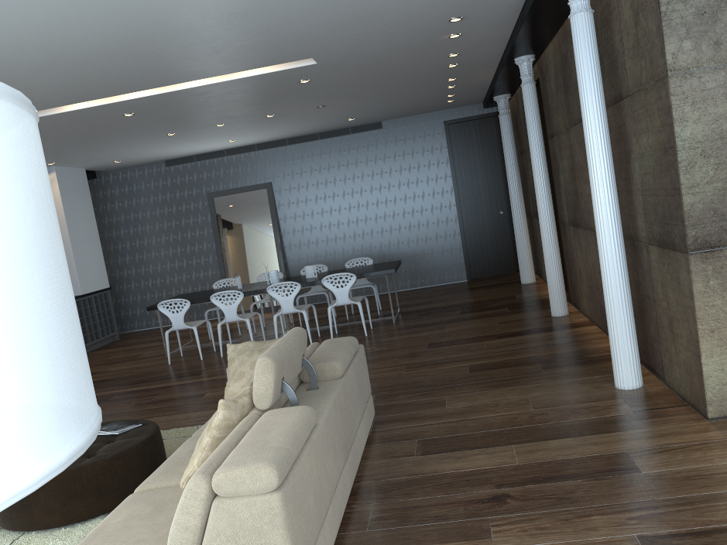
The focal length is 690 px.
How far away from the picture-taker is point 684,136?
3810 mm

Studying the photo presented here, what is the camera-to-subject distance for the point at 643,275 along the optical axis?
4.88 meters

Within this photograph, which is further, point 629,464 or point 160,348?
point 160,348

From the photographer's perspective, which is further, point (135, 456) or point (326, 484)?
point (135, 456)

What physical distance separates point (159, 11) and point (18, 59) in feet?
4.21

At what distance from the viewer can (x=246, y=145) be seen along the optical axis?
40.4ft

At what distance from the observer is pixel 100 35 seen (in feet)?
15.4

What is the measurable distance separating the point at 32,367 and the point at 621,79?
4795mm

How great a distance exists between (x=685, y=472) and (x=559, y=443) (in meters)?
0.78

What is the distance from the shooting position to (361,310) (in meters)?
8.46

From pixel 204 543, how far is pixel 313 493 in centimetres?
54

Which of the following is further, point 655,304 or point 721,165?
point 655,304

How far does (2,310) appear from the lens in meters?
0.60

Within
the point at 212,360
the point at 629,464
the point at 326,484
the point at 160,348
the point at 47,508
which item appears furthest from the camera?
the point at 160,348

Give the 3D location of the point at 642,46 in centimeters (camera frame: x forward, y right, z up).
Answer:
(414, 169, 137)

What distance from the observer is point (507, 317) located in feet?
26.9

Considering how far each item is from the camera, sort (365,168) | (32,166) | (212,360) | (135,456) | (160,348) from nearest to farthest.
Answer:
(32,166) < (135,456) < (212,360) < (160,348) < (365,168)

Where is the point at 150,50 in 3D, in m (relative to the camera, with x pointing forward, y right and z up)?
(5.27, -1.62, 1.69)

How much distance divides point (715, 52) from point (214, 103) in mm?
5487

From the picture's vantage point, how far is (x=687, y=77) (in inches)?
149

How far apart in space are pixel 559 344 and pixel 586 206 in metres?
1.35

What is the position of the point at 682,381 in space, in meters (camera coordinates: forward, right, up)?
(4.35, 2.04, -0.70)

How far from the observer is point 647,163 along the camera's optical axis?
4.40 metres
